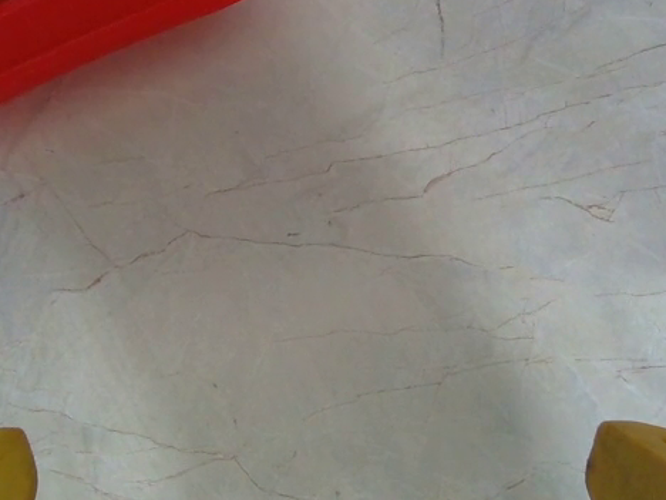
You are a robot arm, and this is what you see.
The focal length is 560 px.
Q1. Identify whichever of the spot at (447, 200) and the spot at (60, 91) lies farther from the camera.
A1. spot at (60, 91)

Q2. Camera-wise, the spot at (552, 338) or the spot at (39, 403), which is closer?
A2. spot at (552, 338)

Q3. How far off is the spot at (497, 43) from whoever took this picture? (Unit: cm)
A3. 19.1

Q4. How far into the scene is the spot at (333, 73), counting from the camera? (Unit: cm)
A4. 20.4

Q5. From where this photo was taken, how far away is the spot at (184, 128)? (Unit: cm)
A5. 21.8

